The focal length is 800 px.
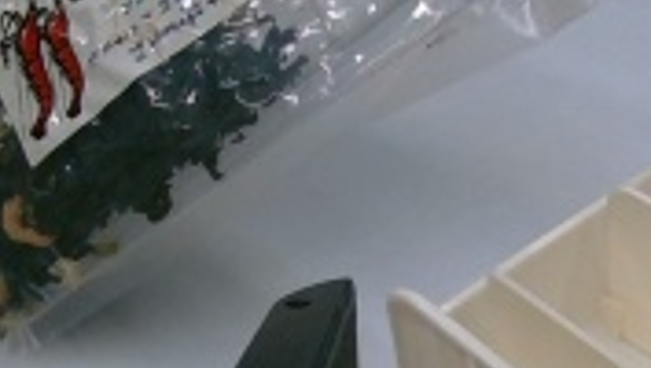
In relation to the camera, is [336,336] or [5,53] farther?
[5,53]

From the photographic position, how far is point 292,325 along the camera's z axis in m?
0.088

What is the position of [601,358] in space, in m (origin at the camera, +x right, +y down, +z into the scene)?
(0.064, 0.040, 0.176)

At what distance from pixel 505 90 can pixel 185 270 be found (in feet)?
0.589

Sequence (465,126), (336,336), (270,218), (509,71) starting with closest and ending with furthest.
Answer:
(336,336)
(270,218)
(465,126)
(509,71)

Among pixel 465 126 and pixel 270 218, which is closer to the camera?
pixel 270 218

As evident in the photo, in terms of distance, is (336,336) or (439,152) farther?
(439,152)

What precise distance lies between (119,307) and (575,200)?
7.22 inches

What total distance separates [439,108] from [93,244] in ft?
0.607

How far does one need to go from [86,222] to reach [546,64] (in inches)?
9.71

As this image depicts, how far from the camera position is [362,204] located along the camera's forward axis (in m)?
0.341

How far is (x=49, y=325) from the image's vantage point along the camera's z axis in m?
0.308

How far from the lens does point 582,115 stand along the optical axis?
367mm

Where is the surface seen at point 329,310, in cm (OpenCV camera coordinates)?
(0.1, 1.4, 9.1)

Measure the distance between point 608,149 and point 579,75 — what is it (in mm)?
68

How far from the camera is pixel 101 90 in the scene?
0.274m

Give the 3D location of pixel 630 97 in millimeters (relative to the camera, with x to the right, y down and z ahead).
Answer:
(146, -42, 374)

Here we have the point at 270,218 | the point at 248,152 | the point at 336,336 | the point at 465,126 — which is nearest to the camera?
the point at 336,336

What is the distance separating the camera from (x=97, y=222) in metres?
0.275

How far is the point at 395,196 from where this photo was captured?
341 mm

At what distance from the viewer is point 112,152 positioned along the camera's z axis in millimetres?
271

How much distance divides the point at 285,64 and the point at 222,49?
0.069 ft

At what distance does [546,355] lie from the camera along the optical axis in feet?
0.638
